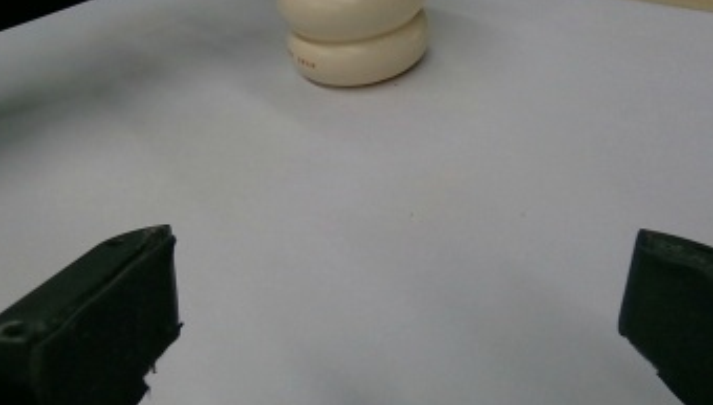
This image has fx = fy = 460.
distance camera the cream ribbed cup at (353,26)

27.9 cm

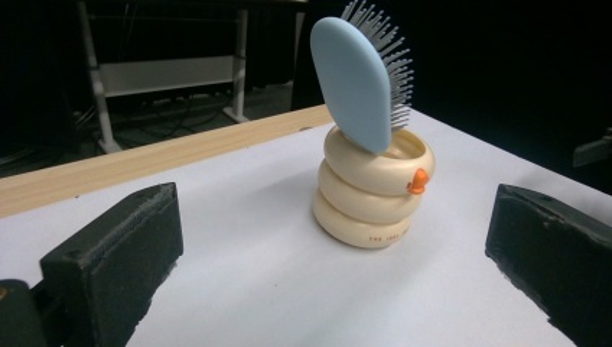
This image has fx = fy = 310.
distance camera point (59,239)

25.6 cm

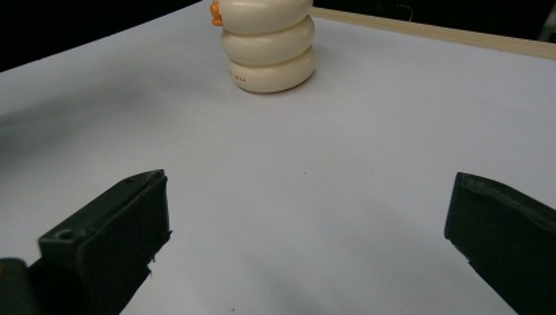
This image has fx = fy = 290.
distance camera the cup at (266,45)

27.6 cm

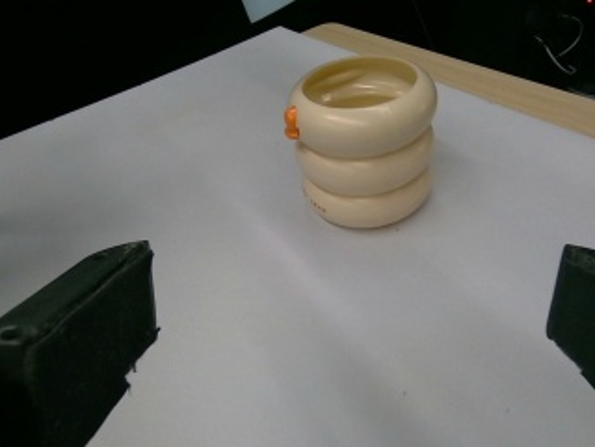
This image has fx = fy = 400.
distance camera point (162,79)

58.0 cm

